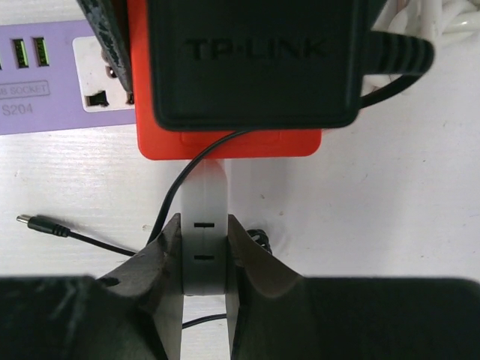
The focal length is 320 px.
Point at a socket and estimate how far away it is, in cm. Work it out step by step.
Pixel: (29, 82)
Edge pixels: (30, 24), (39, 131)
Apparent size = √((39 − 30)² + (131 − 24)²) = 107 px
True size ≈ 4.8 cm
Depth = focal length × true size ÷ apparent size = 320 × 4.8 ÷ 107 = 14.4 cm
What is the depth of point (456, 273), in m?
0.218
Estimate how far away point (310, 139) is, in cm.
10.8
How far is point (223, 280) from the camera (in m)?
0.125
